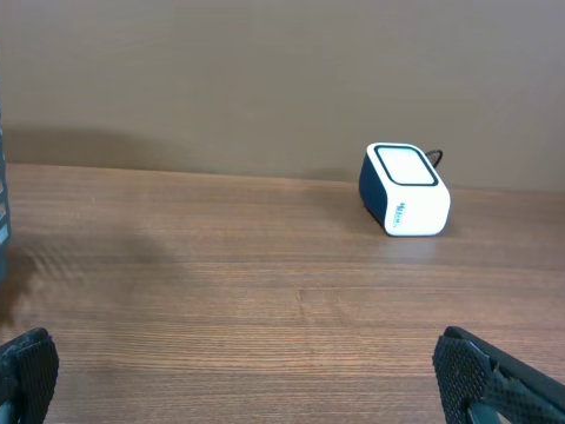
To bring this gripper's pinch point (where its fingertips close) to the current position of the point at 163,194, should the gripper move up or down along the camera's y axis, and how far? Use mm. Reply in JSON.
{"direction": "up", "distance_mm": 58}

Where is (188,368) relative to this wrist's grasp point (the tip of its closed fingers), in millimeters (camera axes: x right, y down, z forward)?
(-64, 88, 197)

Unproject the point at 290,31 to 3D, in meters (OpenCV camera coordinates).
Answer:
(0.010, -0.252, 0.535)

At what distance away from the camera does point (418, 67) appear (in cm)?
58.4

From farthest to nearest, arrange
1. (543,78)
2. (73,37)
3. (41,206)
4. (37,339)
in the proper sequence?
(543,78), (73,37), (41,206), (37,339)

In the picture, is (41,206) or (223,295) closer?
(223,295)

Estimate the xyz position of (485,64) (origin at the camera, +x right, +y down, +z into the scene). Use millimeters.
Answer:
(300, -220, 594)

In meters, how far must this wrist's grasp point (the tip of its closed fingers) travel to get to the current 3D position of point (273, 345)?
0.24

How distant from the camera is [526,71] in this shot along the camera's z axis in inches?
23.92

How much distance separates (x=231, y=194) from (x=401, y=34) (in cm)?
33.3

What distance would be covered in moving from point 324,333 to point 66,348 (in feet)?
0.71

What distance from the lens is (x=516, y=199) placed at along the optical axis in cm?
67.8

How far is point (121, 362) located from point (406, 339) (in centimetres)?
24.5

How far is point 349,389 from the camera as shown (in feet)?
0.98

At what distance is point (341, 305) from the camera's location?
381 millimetres

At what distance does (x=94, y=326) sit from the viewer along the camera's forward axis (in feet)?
1.02

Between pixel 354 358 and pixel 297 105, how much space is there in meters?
0.39

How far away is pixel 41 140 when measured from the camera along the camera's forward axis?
562 millimetres

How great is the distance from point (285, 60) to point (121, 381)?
1.510 feet

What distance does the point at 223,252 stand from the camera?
0.43 m

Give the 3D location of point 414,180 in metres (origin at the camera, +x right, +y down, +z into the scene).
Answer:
(0.170, -0.040, 0.512)

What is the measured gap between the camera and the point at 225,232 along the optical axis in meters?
0.47

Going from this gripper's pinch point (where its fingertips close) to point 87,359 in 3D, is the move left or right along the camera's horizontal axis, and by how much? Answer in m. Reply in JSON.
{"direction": "left", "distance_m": 0.142}

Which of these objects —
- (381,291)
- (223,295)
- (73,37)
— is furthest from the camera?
(73,37)

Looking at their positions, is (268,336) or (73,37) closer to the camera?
(268,336)

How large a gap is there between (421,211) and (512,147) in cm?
28.9

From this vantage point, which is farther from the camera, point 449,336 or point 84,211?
point 84,211
